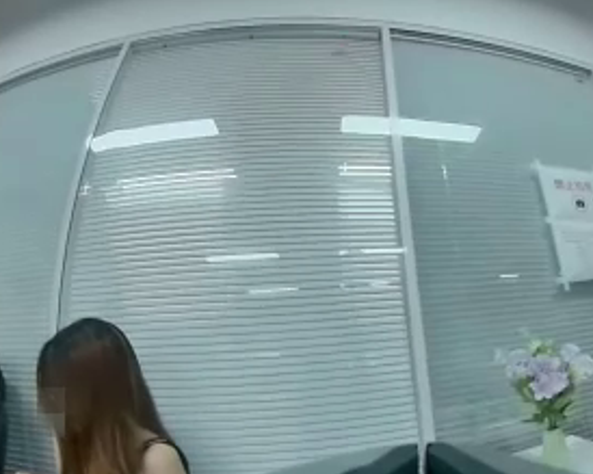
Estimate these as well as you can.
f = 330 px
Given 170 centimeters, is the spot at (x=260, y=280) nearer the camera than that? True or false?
True
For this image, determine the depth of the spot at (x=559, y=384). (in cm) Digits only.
41.3
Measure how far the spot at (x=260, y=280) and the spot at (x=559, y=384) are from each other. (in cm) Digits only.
75.5
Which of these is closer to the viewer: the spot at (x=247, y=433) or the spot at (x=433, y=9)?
spot at (x=247, y=433)
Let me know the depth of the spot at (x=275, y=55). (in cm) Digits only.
118.9
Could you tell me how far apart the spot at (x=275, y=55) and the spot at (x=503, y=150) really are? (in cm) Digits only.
88.3
